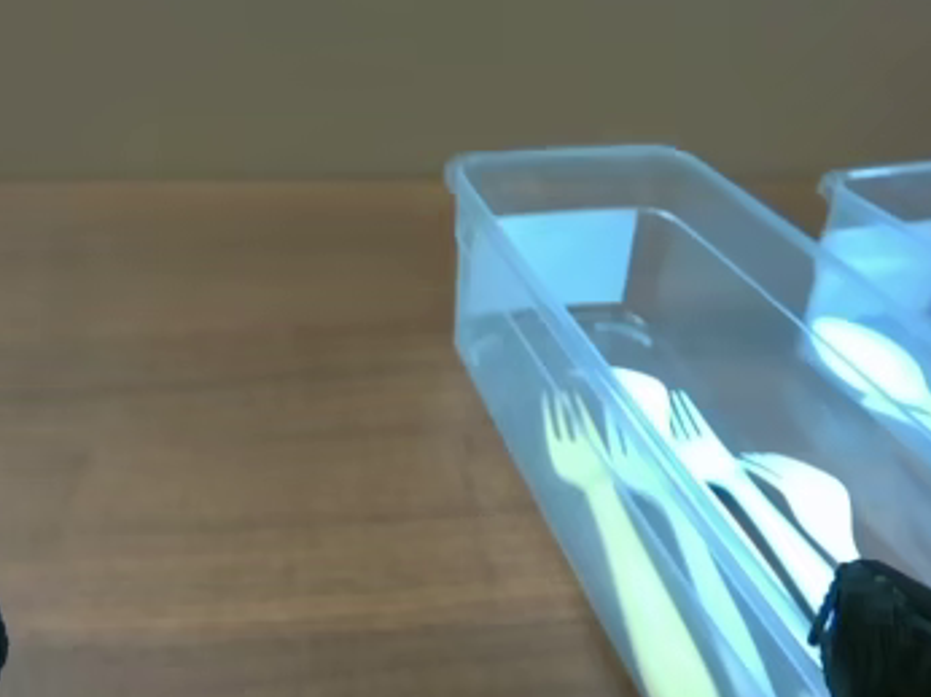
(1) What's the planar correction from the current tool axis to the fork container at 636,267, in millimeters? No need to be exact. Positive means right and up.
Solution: [118, -124]
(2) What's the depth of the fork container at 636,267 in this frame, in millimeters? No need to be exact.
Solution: 474
